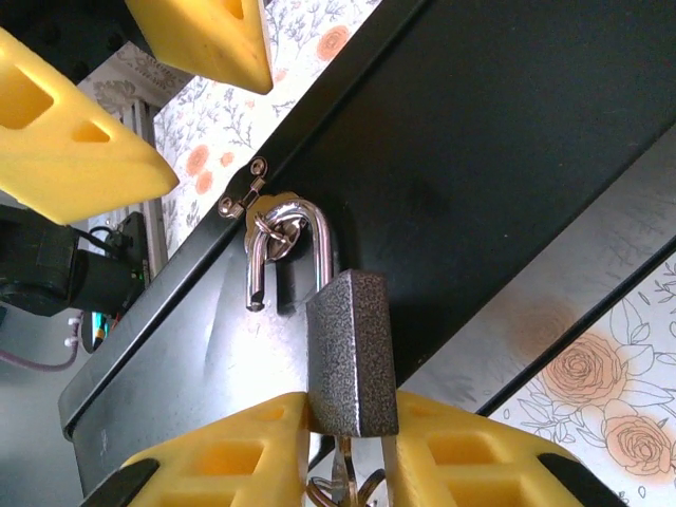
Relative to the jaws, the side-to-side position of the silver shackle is twelve millimetres to the left.
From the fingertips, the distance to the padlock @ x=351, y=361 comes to thirty millimetres.
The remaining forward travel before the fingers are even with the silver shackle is thirty-four millimetres.
